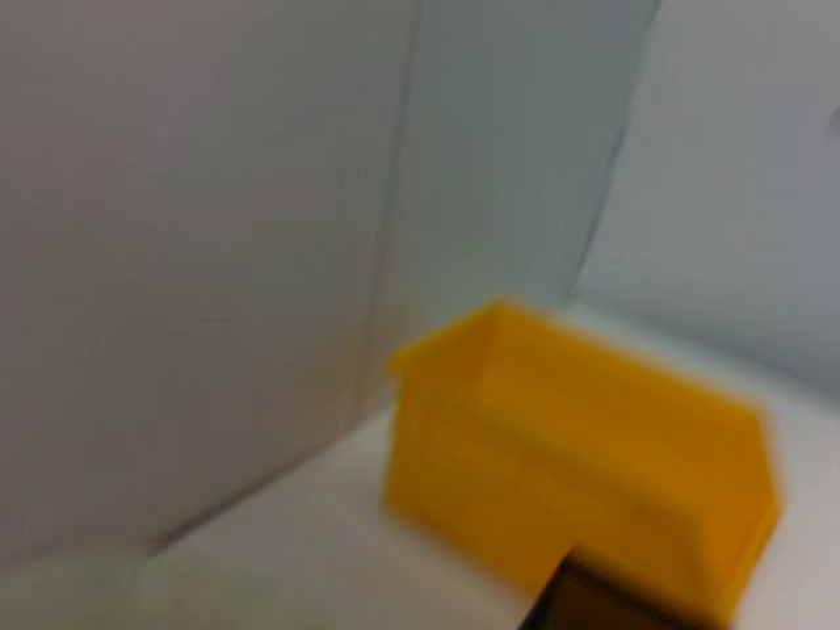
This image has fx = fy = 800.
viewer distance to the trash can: 43 centimetres
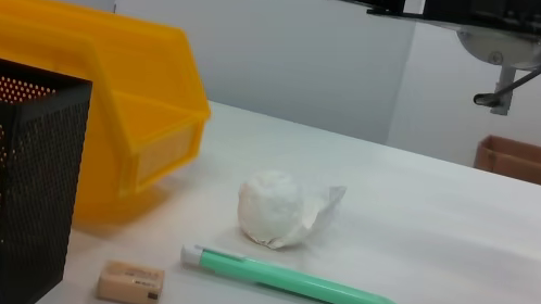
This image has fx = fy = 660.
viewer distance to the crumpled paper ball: 42 centimetres
